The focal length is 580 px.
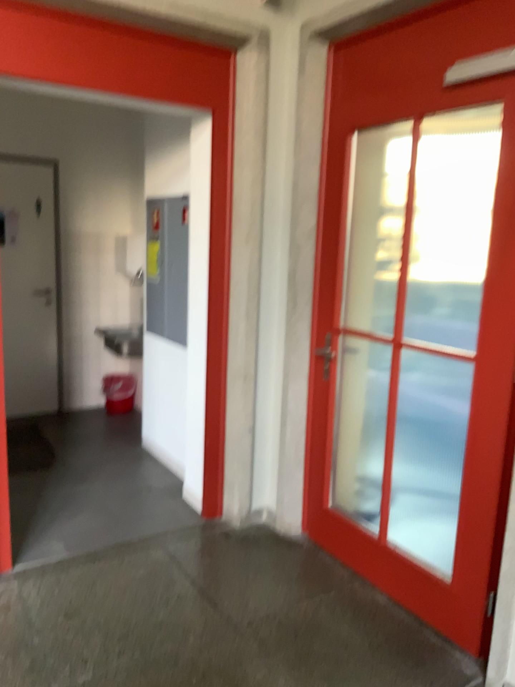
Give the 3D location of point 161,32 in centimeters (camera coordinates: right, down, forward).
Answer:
(-43, -135, 253)

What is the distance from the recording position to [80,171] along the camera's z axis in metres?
4.66

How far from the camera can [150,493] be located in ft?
10.9

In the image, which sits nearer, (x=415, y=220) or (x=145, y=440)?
(x=415, y=220)

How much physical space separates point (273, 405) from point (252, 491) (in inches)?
18.9

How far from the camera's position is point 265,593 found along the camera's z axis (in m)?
2.46

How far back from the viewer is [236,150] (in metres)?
2.76

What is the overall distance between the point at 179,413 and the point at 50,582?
4.17 ft

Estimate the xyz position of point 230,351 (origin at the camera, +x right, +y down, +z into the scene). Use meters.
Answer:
(-0.14, 0.05, 2.92)

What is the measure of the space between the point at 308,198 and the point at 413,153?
66cm

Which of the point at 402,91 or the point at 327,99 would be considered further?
the point at 327,99

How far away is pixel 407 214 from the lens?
2268mm

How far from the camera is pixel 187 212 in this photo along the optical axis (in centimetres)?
328

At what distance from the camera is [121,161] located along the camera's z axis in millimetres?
4859

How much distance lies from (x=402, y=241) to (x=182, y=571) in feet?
5.65

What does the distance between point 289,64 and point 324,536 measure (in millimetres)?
2286

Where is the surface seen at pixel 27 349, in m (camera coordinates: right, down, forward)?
(-1.85, 0.06, 4.62)

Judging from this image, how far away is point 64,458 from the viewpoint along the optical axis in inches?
150

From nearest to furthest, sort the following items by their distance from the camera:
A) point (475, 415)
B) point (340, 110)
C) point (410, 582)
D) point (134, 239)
point (475, 415) → point (410, 582) → point (340, 110) → point (134, 239)

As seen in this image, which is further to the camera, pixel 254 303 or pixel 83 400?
pixel 83 400

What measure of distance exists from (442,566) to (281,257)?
5.20 feet

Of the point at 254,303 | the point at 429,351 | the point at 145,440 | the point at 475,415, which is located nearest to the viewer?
the point at 475,415

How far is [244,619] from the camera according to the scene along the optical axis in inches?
89.8
